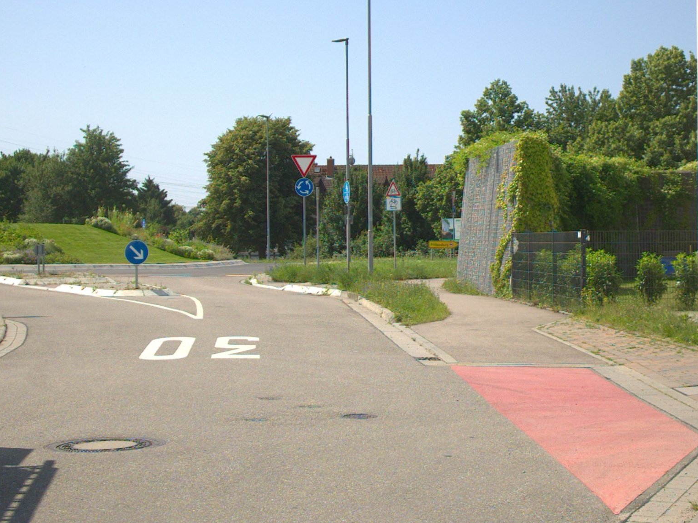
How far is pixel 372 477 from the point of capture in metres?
9.71

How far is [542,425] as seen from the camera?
12.6 m

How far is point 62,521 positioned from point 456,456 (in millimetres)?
3466

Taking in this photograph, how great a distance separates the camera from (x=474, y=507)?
877cm

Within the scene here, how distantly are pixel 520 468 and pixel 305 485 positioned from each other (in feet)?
5.26

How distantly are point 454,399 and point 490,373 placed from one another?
294 centimetres

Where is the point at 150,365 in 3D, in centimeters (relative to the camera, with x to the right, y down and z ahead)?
(-229, 119, 1815)

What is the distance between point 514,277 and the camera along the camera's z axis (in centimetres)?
3674

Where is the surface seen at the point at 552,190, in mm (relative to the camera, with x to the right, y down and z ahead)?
(4692, -1613, 35968)

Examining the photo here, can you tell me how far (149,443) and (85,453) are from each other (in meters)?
0.58

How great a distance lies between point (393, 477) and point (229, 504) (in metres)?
1.35

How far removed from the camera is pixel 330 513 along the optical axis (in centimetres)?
851

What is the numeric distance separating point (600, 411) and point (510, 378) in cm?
315

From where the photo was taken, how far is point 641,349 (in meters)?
20.4

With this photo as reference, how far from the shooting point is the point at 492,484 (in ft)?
31.3

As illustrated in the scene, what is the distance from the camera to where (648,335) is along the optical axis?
22489 mm

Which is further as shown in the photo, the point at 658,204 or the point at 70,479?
the point at 658,204

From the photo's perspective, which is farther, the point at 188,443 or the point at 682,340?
the point at 682,340

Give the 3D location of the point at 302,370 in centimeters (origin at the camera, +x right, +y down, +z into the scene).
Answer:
(-51, 119, 1720)

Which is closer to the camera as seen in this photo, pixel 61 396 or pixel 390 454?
pixel 390 454

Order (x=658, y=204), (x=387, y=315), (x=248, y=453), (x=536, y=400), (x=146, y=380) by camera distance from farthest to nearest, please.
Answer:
(x=658, y=204), (x=387, y=315), (x=146, y=380), (x=536, y=400), (x=248, y=453)

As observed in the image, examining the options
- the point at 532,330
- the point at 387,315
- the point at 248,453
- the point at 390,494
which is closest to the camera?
the point at 390,494

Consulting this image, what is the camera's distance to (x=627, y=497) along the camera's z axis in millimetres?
9171
